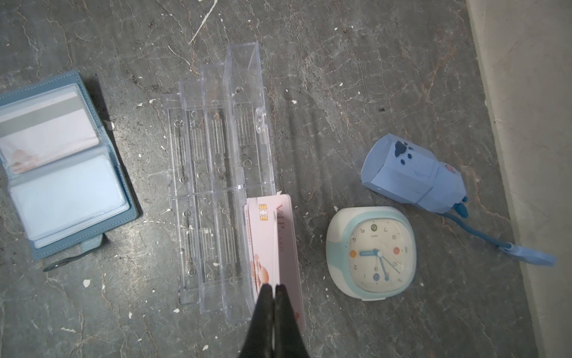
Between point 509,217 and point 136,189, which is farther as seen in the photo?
point 509,217

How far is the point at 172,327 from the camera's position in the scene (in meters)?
0.221

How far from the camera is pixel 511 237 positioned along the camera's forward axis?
289mm

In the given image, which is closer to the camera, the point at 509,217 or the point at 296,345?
the point at 296,345

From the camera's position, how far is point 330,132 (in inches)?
10.23

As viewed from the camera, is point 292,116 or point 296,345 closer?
point 296,345

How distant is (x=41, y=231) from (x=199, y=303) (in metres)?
0.174

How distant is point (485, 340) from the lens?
272 millimetres

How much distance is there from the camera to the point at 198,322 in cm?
22.5

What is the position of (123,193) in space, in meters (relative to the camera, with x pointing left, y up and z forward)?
(0.162, -0.014, 0.216)

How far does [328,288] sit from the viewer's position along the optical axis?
247 millimetres

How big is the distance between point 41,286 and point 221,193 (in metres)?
0.202

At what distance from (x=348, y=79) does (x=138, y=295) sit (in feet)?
1.148

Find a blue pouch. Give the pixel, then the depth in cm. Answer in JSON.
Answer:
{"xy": [411, 177], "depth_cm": 20.6}

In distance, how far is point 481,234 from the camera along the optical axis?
0.246 m

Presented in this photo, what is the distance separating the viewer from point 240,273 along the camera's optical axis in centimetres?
23.4

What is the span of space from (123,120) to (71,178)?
0.076 metres

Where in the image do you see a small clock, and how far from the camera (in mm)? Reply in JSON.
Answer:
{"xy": [371, 254], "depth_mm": 224}

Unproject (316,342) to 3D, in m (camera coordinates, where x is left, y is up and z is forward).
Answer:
(-0.051, -0.183, 0.241)
